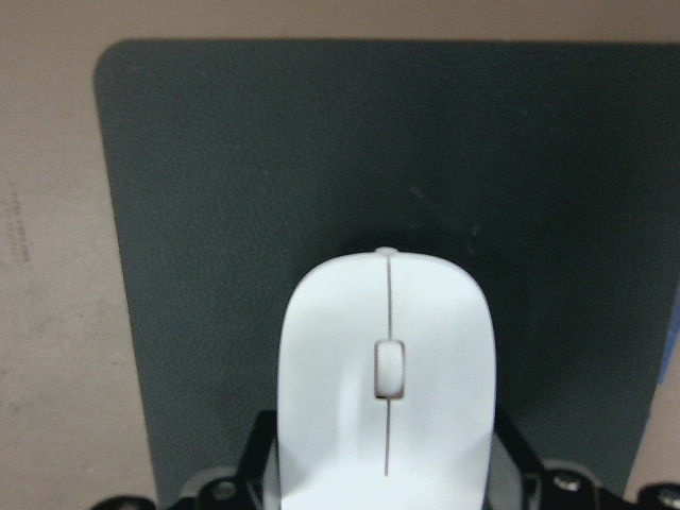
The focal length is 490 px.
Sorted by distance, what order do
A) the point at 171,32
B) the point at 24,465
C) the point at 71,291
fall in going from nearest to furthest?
the point at 171,32 < the point at 71,291 < the point at 24,465

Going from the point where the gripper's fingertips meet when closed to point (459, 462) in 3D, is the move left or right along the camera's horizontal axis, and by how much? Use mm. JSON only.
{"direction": "right", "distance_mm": 19}

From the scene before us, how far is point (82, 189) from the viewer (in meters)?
0.137

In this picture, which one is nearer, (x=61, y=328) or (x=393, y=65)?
(x=393, y=65)

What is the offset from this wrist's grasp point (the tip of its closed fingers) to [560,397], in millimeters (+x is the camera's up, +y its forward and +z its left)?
(11, 1, -60)

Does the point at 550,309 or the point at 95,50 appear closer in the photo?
the point at 95,50

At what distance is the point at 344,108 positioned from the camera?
131mm

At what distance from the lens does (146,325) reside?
15.1 cm

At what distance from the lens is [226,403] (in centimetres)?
16.0

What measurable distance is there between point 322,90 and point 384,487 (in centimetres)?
10.7

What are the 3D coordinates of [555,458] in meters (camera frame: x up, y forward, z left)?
(-0.069, 0.169, -0.073)

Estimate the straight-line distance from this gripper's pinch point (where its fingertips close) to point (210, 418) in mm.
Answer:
55

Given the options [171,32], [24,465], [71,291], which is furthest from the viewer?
[24,465]

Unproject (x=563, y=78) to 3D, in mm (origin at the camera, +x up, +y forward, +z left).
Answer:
(47, 130, -59)

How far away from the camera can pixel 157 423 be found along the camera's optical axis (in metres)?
0.162

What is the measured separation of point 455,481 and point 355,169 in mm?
89

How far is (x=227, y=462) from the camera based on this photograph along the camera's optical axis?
16.7 centimetres

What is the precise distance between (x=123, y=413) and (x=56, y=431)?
0.080ft

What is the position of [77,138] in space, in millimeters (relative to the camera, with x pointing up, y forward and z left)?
(32, 133, 71)

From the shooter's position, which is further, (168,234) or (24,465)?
(24,465)

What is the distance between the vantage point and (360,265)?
126 mm

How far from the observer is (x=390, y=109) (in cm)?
13.1

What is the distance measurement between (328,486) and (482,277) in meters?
0.073

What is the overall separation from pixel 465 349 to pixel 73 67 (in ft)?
0.411

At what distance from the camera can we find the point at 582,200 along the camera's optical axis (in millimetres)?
140

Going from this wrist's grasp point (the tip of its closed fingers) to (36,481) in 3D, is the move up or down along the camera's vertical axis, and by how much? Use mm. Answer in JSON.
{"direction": "down", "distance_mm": 21}

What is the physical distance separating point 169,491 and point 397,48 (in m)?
0.161
